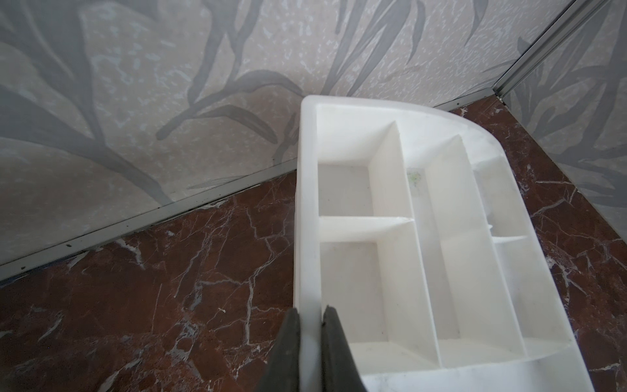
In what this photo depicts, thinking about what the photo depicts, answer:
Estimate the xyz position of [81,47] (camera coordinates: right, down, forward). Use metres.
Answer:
(-0.184, -0.110, 0.175)

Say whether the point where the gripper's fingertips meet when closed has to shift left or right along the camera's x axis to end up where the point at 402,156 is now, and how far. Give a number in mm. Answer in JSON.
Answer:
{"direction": "right", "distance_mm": 62}

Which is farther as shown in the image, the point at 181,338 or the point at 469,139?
the point at 181,338

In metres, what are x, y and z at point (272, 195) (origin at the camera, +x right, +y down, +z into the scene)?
(-0.071, 0.001, 0.392)

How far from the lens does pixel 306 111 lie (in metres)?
0.137

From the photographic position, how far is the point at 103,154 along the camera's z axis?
10.23 inches

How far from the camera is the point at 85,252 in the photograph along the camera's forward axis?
0.332 meters

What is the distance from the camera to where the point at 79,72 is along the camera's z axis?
188mm

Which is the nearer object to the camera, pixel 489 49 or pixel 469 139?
pixel 469 139

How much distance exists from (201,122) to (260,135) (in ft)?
0.297

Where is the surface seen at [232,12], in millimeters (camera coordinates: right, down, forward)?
(-73, -156, 201)

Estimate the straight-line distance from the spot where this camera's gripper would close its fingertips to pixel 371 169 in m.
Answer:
0.127

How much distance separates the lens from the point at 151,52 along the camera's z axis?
0.199m

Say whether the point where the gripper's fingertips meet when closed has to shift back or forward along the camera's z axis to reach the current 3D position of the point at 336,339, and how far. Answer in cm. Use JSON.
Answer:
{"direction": "back", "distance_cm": 2.1}

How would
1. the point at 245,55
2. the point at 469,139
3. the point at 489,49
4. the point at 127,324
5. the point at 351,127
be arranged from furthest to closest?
1. the point at 489,49
2. the point at 127,324
3. the point at 245,55
4. the point at 469,139
5. the point at 351,127

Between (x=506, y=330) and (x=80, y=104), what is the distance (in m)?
0.385

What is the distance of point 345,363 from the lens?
65mm

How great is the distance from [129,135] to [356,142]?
0.262 m

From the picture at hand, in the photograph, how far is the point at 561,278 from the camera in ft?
1.258

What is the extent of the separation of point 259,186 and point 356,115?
277 millimetres

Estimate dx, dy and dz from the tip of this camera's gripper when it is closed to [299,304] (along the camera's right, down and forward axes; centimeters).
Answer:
(-0.5, -0.9, -0.6)

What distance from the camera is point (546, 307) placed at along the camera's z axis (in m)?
0.149

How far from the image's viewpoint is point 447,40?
0.362 meters

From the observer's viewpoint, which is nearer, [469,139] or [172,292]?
[469,139]

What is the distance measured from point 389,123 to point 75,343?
1.501 ft

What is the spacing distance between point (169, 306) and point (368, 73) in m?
0.443

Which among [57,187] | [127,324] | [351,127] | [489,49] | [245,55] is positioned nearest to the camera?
[351,127]
